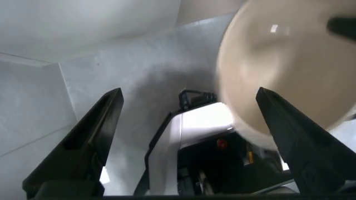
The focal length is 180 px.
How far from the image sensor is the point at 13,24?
25.3 cm

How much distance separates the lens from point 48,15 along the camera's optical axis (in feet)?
0.84

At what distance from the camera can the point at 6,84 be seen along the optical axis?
40.5 cm

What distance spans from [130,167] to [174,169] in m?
0.32

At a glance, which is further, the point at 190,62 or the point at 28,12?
the point at 190,62

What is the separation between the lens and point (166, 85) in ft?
2.32

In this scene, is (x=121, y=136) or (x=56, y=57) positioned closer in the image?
(x=56, y=57)

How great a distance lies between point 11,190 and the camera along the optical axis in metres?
0.36

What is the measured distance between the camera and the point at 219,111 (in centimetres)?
49.9

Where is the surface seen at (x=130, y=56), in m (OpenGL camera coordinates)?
(-0.176, 0.171, -0.673)

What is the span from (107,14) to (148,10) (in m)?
0.08

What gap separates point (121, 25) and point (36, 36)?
0.15m

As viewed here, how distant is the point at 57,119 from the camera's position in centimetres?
57.4

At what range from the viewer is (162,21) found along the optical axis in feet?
1.45

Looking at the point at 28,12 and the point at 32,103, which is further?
the point at 32,103

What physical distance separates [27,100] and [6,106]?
0.215ft

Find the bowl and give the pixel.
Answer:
[283, 72]

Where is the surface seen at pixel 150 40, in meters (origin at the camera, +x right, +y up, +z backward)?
(-0.101, 0.227, -0.672)
